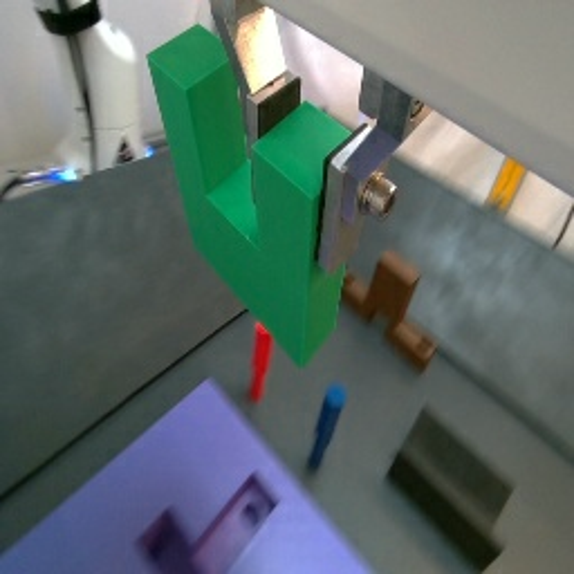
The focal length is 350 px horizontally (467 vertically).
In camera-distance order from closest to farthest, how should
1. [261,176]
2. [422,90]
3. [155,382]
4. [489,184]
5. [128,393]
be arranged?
[422,90] < [261,176] < [128,393] < [155,382] < [489,184]

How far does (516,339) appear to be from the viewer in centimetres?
55.1

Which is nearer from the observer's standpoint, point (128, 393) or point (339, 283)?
point (339, 283)

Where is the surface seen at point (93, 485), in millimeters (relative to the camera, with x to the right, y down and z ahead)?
(-169, 133, 315)

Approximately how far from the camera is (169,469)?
0.336 m

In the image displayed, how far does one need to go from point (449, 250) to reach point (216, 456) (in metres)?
0.480

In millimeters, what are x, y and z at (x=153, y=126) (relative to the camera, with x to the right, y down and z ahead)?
(-322, -311, 889)

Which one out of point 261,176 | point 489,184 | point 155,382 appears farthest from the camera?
point 489,184

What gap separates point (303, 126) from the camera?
132mm

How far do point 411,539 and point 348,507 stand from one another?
73mm

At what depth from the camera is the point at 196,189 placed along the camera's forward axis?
18.5cm

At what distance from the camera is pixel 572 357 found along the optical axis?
0.522m

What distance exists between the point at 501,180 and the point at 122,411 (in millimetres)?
676

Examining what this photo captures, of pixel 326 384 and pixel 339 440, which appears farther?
pixel 326 384

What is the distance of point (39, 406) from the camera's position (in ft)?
1.201

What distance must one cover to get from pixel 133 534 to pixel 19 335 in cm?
19.9

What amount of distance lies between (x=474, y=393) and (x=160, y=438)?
0.468 meters

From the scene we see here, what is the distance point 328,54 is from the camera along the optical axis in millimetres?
741

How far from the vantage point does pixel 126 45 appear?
19.66 inches

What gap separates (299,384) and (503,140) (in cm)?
45.2

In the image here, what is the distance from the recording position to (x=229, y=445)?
36.3cm

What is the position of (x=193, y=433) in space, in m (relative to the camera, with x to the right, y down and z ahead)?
(-0.089, 0.112, 0.363)

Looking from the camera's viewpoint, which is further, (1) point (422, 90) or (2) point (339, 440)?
(2) point (339, 440)
